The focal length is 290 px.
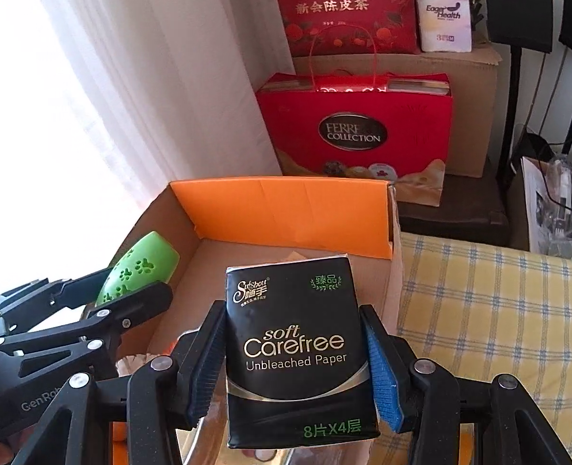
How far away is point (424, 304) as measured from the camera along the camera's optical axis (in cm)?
23.8

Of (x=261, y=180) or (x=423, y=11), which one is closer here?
(x=261, y=180)

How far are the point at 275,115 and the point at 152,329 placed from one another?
0.39m

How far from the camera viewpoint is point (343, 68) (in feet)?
1.46

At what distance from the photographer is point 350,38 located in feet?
1.30

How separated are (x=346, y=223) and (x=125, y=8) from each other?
0.32 meters

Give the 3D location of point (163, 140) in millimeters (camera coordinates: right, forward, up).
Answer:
(-146, 317, 109)

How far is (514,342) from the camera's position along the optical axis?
0.611 ft

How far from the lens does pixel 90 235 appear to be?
308 millimetres

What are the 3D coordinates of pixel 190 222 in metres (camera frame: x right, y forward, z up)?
(-0.116, 0.343, 0.012)

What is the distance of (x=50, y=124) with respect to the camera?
7.87 inches

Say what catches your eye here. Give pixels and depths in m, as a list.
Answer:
- black tissue pack [297, 353]: 0.094 m
- yellow checked cloth [525, 321]: 0.193 m

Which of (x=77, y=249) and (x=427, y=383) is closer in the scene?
(x=427, y=383)

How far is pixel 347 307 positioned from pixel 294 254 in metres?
0.20

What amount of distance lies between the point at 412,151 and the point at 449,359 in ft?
1.13

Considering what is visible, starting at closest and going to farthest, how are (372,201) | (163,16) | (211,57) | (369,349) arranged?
1. (369,349)
2. (372,201)
3. (163,16)
4. (211,57)

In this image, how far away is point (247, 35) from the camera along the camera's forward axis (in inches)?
16.63

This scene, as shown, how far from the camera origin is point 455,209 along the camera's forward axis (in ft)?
1.62
